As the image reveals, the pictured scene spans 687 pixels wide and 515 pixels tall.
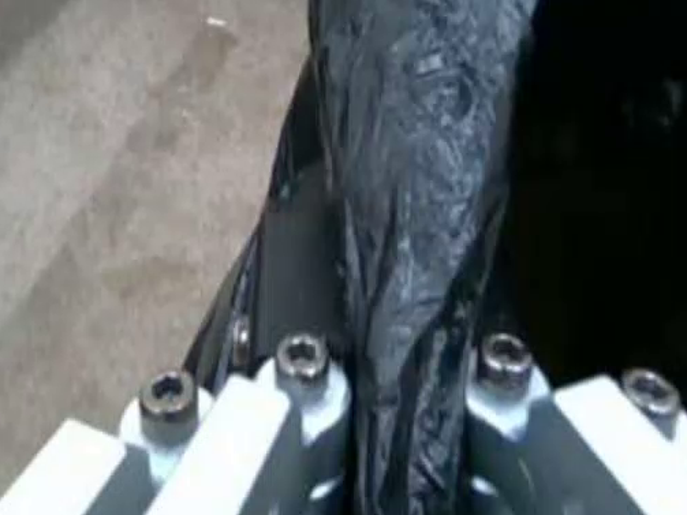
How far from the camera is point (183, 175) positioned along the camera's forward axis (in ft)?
2.183

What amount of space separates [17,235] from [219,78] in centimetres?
28.1

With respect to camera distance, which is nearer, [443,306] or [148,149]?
[443,306]

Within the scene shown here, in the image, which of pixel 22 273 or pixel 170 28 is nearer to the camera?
pixel 22 273

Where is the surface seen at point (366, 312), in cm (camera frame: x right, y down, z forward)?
(0.3, 0.6, 10.2)

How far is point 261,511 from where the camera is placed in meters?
0.081

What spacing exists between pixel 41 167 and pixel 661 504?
2.109 ft

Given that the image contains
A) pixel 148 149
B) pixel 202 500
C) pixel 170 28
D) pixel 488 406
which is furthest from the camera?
pixel 170 28

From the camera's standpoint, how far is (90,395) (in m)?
0.506

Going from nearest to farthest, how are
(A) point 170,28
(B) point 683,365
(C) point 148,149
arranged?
(B) point 683,365 → (C) point 148,149 → (A) point 170,28

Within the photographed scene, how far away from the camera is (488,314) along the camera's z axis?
10.7 centimetres

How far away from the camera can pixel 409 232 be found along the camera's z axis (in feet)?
0.337

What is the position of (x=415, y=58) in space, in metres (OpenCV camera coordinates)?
(0.012, -0.025, 0.110)

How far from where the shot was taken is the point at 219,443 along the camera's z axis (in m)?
0.083

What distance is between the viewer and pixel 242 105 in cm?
75.2

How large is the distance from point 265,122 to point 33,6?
1.000 ft

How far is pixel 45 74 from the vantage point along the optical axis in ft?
2.299

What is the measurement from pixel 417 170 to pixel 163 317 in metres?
0.490

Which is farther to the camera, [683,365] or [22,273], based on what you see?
[22,273]

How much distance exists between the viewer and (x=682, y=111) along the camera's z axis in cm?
20.3

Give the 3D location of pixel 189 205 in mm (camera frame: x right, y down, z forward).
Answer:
(-150, -38, 643)

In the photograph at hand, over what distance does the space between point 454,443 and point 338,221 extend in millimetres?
33
